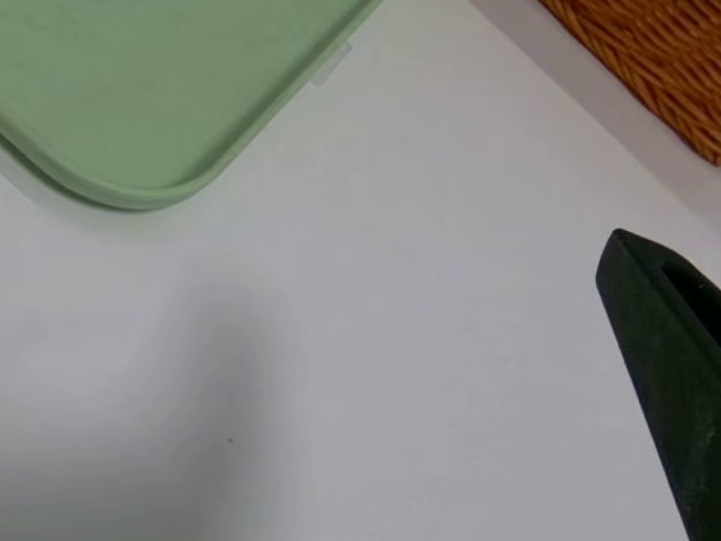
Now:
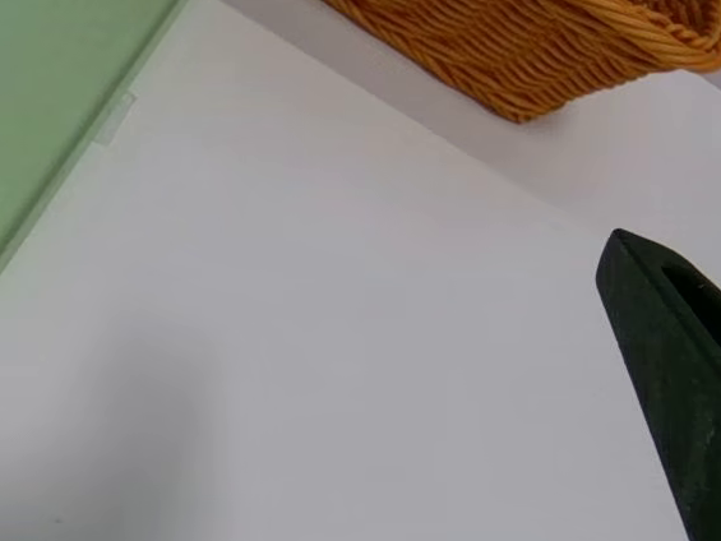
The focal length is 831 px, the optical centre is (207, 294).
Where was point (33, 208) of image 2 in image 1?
[245, 128]
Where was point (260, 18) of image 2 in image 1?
[477, 1]
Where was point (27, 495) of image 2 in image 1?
[203, 407]
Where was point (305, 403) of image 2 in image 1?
[480, 387]
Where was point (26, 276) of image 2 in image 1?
[228, 192]
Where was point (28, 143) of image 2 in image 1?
[247, 66]
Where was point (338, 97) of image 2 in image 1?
[543, 96]
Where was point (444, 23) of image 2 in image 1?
[667, 42]
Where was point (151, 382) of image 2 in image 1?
[335, 326]
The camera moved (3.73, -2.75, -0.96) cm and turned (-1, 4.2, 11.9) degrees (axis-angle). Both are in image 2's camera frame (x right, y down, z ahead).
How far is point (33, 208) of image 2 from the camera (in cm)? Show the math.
Same point in image 1: (245, 128)
Lens distortion: small
Without the rotation = (245, 128) rotated by (1, -4.2, -11.9) degrees = (148, 115)
Shift in x = 148 - 33 = 115 px
Pixels from centre = 148 - 207 = -59 px
Depth = (focal length * move right - pixels from centre * move ahead) / shift = (831 * 3.73 - (-59) * (-0.96)) / 115 = (3099.63 - 56.64) / 115 = 3042.99 / 115 = 26.5 cm
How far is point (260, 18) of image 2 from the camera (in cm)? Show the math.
Same point in image 1: (477, 1)
Lens distortion: small
Without the rotation = (477, 1) rotated by (1, -4.2, -11.9) degrees = (347, -53)
Shift in x = 347 - 260 = 87 px
Pixels from centre = 347 - 207 = 140 px
Depth = (focal length * move right - pixels from centre * move ahead) / shift = (831 * 3.73 - 140 * (-0.96)) / 87 = (3099.63 - (-134.4)) / 87 = 3234.03 / 87 = 37.2 cm
